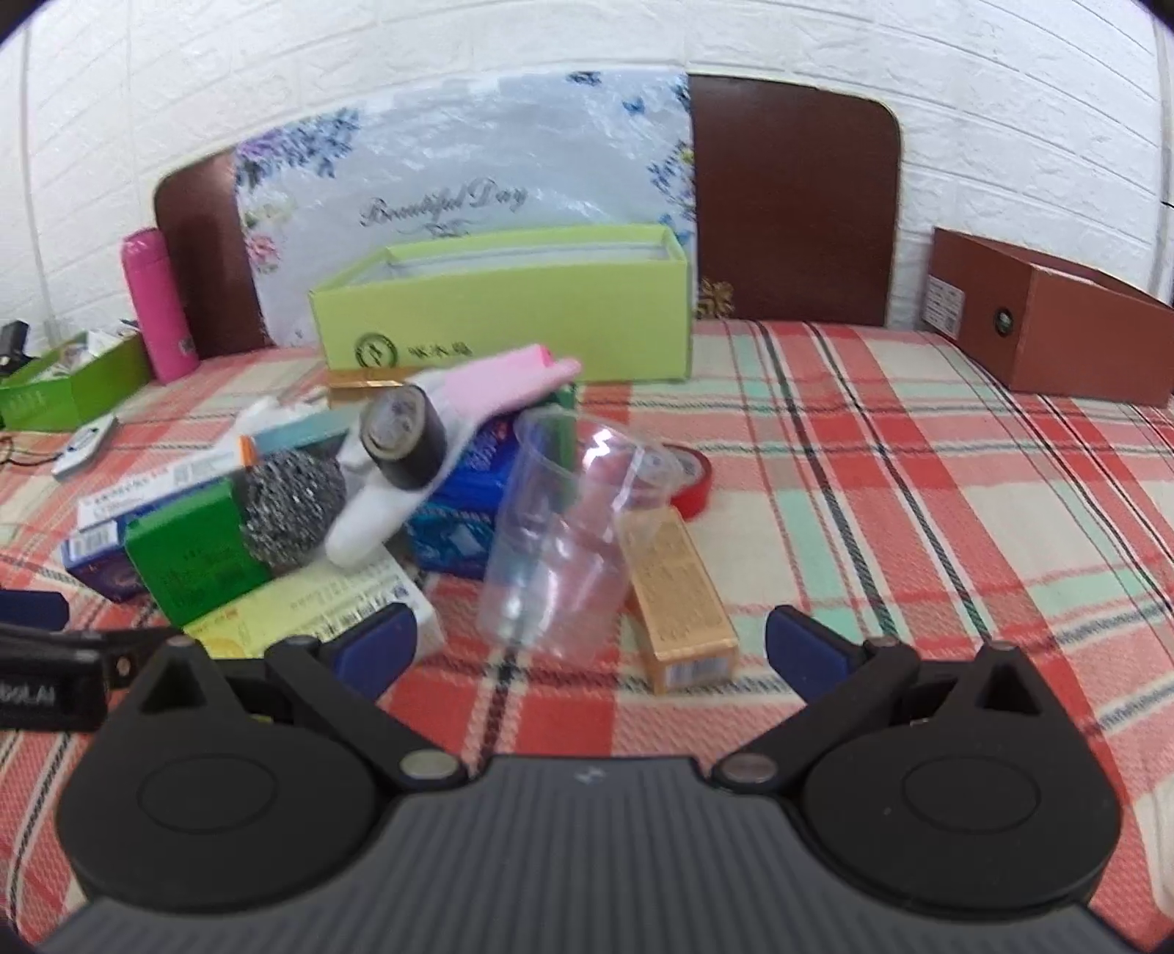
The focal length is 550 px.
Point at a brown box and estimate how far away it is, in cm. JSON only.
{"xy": [687, 637], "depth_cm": 18.1}
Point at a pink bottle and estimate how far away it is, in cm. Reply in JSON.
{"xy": [169, 343], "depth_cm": 50.4}
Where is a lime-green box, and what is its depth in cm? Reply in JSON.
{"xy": [601, 296], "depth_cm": 35.1}
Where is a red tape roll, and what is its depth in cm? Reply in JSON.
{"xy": [698, 461], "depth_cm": 28.0}
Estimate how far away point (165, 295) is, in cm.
48.0
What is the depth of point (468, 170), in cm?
44.9
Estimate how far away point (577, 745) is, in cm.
16.9
